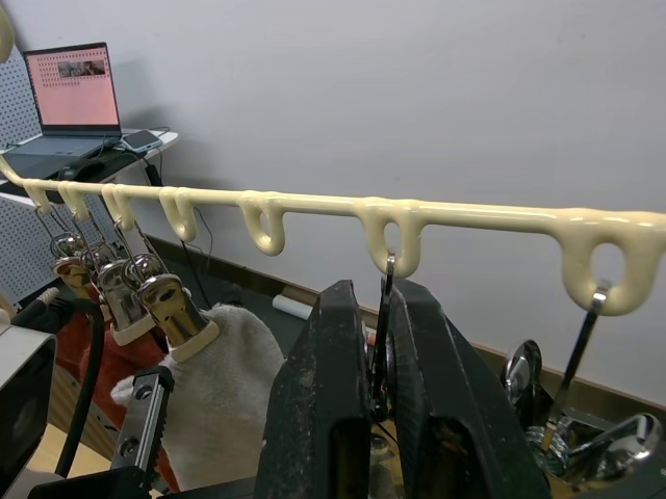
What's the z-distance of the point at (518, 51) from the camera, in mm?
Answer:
671
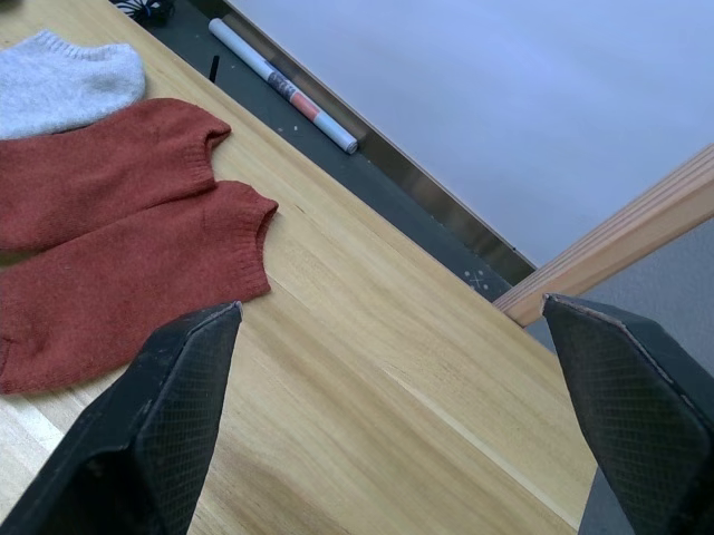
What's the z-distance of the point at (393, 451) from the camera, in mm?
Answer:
275
